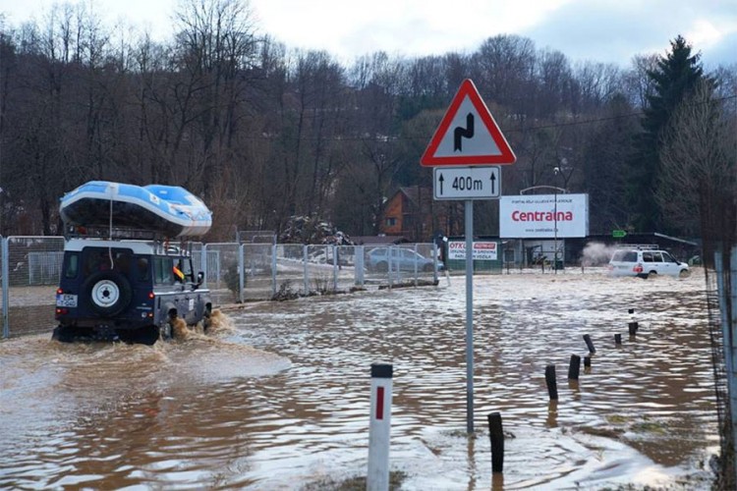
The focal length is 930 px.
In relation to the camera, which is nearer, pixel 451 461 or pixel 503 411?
pixel 451 461

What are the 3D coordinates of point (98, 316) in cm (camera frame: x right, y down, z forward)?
(-447, 118, 1538)

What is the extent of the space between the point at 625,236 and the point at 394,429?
64929 millimetres

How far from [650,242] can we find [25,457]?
67.1m

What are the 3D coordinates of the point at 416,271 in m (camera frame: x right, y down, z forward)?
(2.18, 1.19, 42.44)

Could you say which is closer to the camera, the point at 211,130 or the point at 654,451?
the point at 654,451

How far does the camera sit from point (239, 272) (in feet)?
96.7

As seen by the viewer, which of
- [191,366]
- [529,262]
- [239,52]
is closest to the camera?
[191,366]

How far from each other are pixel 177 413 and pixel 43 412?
5.14 ft

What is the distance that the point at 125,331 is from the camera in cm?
1561

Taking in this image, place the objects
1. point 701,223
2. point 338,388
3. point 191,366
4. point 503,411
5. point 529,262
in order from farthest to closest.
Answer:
point 529,262, point 191,366, point 338,388, point 503,411, point 701,223

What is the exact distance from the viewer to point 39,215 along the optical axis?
4938 cm

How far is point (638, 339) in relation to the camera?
17875mm

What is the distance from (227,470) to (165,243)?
33.0 ft

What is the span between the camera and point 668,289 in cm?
3738

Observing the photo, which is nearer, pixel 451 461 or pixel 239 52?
pixel 451 461

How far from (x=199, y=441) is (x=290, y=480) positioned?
5.94 feet

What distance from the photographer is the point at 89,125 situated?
52.9 m

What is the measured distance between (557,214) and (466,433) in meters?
66.2

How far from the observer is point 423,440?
28.7ft

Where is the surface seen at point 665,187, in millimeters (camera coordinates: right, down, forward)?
(20552, -4042, 64125)

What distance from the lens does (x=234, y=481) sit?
7324mm

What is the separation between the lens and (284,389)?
39.8ft
